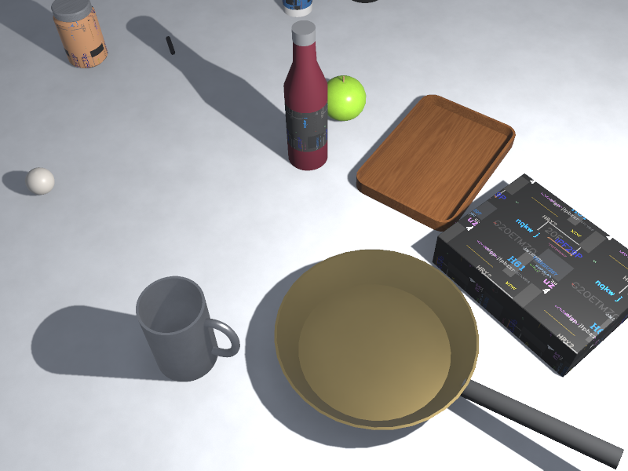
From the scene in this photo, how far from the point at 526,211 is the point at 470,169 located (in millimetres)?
146

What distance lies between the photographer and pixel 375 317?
0.87 metres

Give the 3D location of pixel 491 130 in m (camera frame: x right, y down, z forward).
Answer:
(0.275, -0.163, 1.065)

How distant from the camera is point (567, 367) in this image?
2.615ft

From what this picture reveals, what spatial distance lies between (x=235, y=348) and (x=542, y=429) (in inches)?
13.50

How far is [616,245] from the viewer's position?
0.86 meters

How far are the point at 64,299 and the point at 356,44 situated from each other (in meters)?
0.66

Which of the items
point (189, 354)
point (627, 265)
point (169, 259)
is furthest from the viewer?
point (169, 259)

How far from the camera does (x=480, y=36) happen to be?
1212 millimetres

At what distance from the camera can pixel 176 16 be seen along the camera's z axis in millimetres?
1262

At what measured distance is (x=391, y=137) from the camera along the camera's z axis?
1040 millimetres

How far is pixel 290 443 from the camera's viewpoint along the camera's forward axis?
77.5 centimetres

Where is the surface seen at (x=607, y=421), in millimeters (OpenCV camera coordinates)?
(335, 212, 784)

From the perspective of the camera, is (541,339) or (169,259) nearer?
(541,339)

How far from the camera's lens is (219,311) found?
2.890 feet

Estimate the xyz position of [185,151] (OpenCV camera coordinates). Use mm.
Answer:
(-197, -128, 1054)

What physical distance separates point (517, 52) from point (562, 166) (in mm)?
266

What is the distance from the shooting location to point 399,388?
2.652 feet

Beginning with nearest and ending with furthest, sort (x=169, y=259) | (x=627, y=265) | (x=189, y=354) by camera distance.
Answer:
(x=189, y=354), (x=627, y=265), (x=169, y=259)

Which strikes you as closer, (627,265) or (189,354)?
(189,354)

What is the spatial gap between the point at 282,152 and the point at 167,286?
343 millimetres

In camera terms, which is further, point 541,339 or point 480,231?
point 480,231

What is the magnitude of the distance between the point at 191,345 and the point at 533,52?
79.5cm
